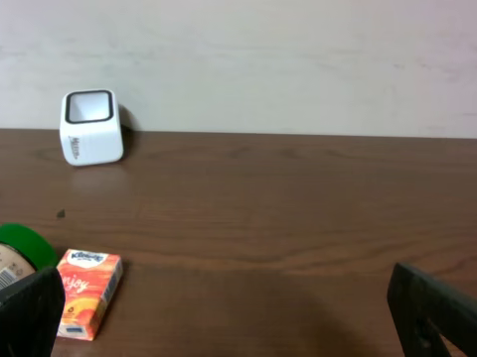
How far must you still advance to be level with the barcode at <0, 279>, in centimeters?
11.1 cm.

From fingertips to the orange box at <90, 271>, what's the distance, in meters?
It measures 0.222 m.

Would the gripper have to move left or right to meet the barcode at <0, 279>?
Should be left.

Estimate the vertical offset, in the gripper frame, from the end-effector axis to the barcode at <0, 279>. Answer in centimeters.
Go 9.6 cm down.

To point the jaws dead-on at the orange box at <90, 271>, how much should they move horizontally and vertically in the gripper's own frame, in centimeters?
Go 11.5 cm left and 12.0 cm down.

